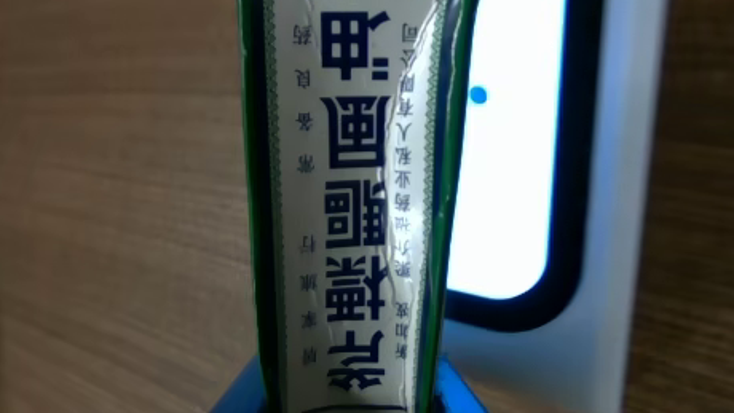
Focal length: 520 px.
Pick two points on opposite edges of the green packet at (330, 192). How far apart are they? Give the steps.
Real size ≈ 2.6 cm
Edge pixels: (249, 192), (455, 192)
Apparent size = 455 − 249 = 206 px
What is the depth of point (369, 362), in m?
0.07
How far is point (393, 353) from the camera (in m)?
0.07
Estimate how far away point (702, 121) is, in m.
0.14
